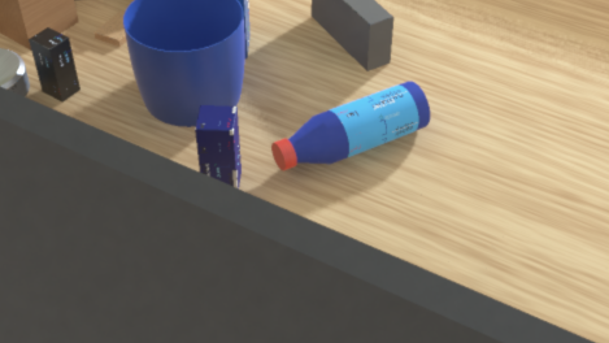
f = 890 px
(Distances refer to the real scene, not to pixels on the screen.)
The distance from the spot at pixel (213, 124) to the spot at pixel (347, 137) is 14.0 cm.
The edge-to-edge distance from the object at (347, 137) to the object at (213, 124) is 3.2 cm.
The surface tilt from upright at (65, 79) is 0°.
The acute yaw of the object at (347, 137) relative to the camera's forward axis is 61°.
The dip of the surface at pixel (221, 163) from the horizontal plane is 90°.
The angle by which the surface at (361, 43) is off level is 90°.
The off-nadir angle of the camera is 45°.
